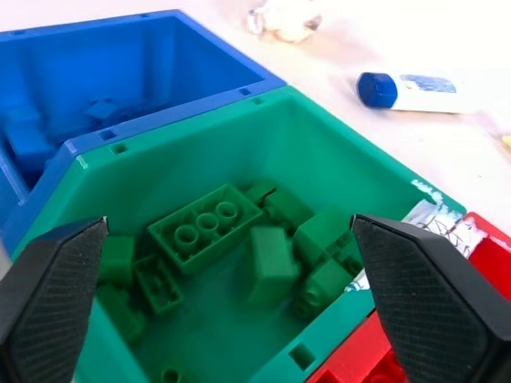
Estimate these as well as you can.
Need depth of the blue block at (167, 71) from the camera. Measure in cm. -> about 28 cm
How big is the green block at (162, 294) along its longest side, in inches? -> about 1 in
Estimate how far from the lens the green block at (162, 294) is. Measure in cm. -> about 18 cm
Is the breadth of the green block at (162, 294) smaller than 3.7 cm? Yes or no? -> yes
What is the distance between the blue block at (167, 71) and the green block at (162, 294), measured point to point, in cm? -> about 18 cm
